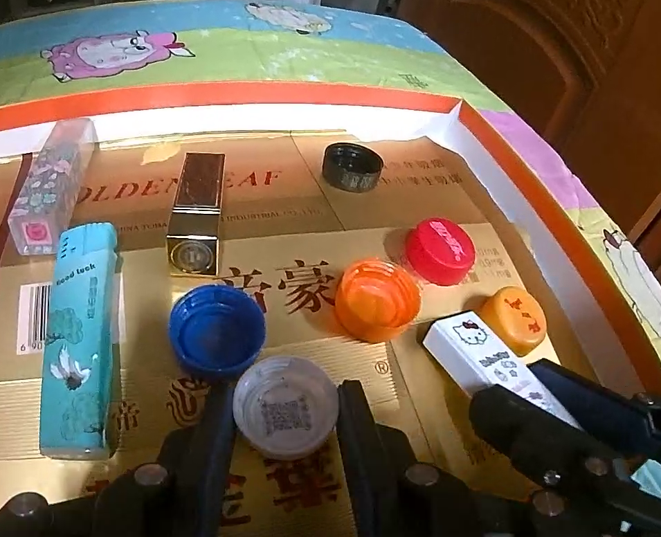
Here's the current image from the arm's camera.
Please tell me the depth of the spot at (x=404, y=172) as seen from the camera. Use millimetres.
233
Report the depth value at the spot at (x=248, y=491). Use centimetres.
11
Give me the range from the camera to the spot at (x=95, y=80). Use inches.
10
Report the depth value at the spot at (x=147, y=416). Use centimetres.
12
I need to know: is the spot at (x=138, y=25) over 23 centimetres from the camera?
Yes
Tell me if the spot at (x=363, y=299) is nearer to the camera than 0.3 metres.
Yes
